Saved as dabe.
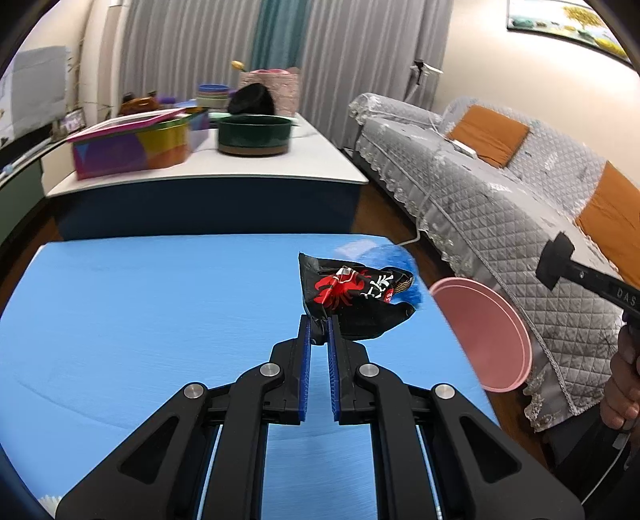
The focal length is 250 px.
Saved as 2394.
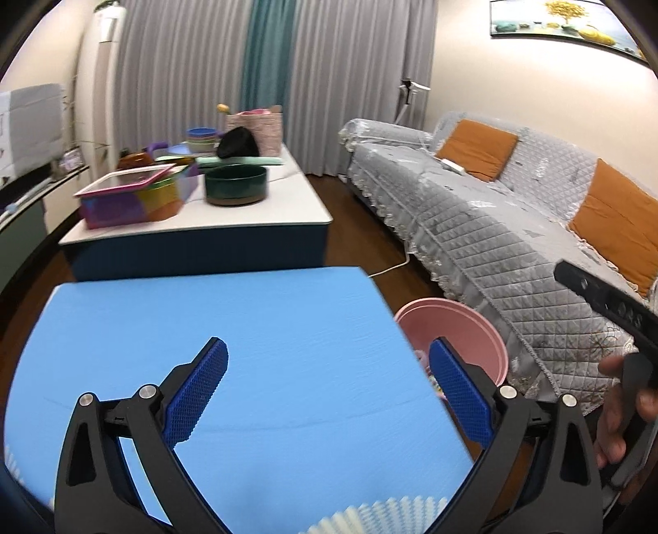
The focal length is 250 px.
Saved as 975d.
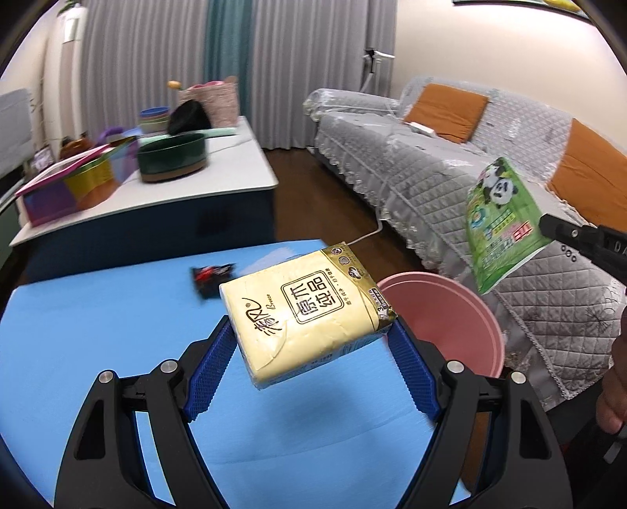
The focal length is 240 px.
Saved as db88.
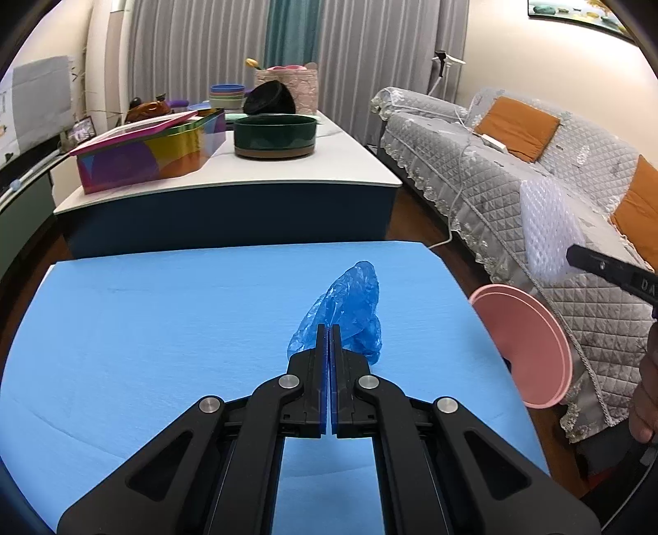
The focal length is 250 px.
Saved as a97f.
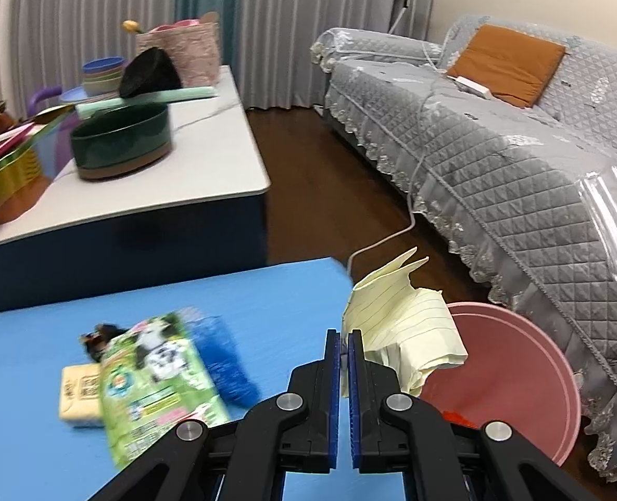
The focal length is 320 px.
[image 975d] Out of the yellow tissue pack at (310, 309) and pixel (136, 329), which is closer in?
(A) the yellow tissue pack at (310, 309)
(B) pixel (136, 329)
A
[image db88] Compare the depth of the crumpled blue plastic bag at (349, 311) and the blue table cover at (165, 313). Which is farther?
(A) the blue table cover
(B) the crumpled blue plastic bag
A
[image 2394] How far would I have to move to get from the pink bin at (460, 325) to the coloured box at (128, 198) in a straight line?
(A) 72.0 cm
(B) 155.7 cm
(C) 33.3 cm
A
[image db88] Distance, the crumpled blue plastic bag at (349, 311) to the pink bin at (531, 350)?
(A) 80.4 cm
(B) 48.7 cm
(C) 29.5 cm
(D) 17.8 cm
B
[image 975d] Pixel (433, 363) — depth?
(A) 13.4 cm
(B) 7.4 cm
B
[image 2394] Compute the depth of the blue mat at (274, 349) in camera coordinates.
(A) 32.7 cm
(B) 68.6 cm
A
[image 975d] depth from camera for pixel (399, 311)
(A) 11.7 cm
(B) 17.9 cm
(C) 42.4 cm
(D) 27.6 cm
C
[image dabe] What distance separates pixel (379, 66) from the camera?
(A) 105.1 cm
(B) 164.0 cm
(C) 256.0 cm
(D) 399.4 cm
B
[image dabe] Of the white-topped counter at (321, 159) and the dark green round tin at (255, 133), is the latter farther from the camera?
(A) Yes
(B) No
B
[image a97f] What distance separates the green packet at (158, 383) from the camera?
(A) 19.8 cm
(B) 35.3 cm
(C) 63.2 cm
A
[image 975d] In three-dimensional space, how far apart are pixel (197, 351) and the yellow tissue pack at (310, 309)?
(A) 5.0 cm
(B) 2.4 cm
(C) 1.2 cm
A
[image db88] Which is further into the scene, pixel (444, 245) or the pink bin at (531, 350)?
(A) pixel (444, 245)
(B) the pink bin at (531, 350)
A
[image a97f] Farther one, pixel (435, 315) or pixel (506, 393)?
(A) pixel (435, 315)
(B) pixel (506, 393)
B
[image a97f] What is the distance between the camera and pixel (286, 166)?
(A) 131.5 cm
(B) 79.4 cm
A
